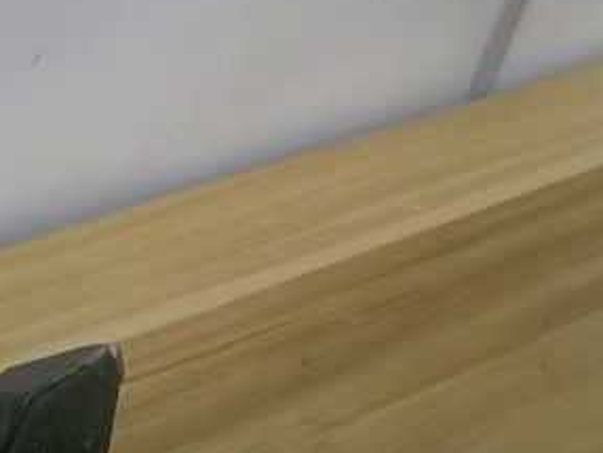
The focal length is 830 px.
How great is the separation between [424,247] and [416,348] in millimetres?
44

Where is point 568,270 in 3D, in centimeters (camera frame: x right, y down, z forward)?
(9.7, 1.6, 30.2)

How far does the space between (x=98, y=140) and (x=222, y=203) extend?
0.166 feet

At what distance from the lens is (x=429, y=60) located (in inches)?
13.49

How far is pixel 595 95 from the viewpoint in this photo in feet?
1.201

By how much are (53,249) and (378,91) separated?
140 mm

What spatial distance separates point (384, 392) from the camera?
0.266 m

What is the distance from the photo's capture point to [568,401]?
26.5cm

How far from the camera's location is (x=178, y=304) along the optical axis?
286 millimetres

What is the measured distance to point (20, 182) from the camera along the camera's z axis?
11.48 inches

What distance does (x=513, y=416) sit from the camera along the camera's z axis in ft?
0.857

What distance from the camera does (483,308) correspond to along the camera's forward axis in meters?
0.289

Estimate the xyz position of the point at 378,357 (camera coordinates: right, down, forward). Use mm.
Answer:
(26, 43, 274)

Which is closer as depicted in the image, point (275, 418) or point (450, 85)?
point (275, 418)

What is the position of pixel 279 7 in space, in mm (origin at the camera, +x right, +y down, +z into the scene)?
(-7, -73, 290)

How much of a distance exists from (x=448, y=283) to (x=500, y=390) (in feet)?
0.150

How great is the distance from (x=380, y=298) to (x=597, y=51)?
180mm

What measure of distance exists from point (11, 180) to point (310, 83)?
0.113m

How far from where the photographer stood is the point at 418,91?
35.2cm
